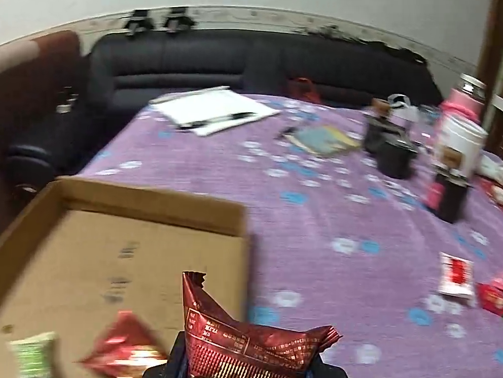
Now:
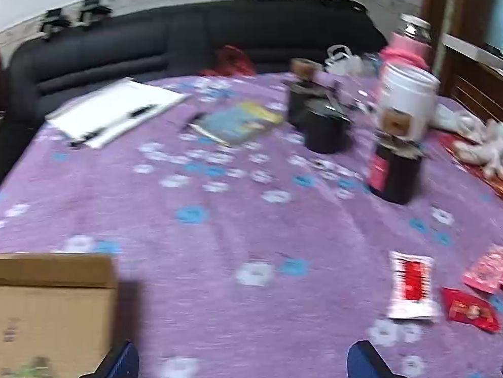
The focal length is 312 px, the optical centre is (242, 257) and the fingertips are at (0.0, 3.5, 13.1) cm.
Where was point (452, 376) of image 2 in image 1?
[484, 346]
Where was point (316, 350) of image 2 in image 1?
[388, 304]
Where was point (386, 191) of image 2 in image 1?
[439, 210]
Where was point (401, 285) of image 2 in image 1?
[449, 272]
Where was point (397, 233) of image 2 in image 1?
[445, 241]
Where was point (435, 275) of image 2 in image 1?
[473, 273]
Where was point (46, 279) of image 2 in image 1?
[172, 215]
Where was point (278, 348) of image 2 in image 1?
[361, 297]
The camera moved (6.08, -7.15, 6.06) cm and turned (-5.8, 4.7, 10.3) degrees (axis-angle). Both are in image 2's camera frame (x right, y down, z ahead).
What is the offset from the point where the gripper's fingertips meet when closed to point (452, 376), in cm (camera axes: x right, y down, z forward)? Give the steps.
In image 1: (484, 346)
Lens distortion: too large to triangulate
Depth ≈ 18.7 cm
Right of the camera ≈ 16.1 cm
Down from the camera ≈ 9.1 cm
Offset = (right, down, depth) − fingertips = (16.1, 9.1, 18.7) − (0.0, 3.5, 13.1) = (16.1, 5.6, 5.6) cm
Would the fingertips close on that exact spot? no
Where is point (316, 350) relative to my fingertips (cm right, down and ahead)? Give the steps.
In image 1: (388, 304)
Lens distortion: significant, but it mostly cancels in the depth
Without the rotation = (388, 304) rotated by (5.8, -4.7, -10.3) degrees = (360, 248)
Shift in y = 248 − 350 = -102 px
Pixels from centre = 248 − 257 = -9 px
Depth = (focal length × move down − pixels from centre × move ahead) / shift = (312 × (-7.15) − (-9) × 6.06) / (-102) = (-2230.8 − (-54.54)) / (-102) = -2176.26 / (-102) = 21.3 cm
Right of the camera ≈ 5.3 cm
Down from the camera ≈ 6.7 cm
Offset = (right, down, depth) − fingertips = (5.3, 6.7, 21.3) − (0.0, 3.5, 13.1) = (5.3, 3.2, 8.2) cm
Would the fingertips close on that exact spot? no
